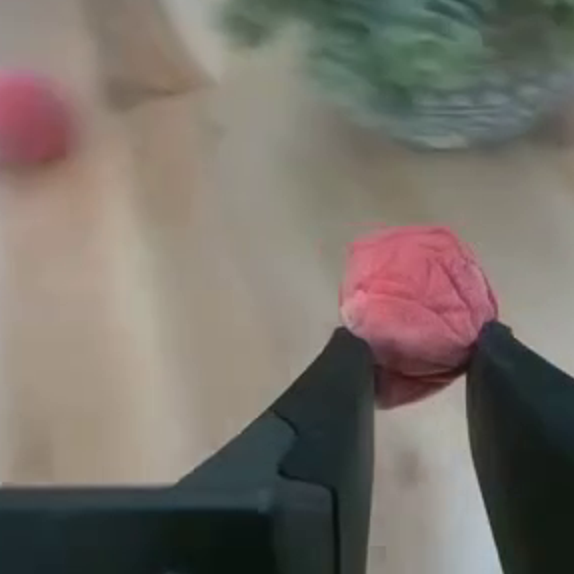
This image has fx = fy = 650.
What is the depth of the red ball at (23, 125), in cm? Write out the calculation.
Physical span: about 3.1 cm
Opposite edges: (23, 71), (23, 165)
Span in the image = 165 - 71 = 94 px
Distance = focal length * physical span / span in the image = 650 * 3.1 / 94 = 21.4 cm
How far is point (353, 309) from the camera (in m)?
0.10
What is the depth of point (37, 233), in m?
0.20
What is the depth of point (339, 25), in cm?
13.9
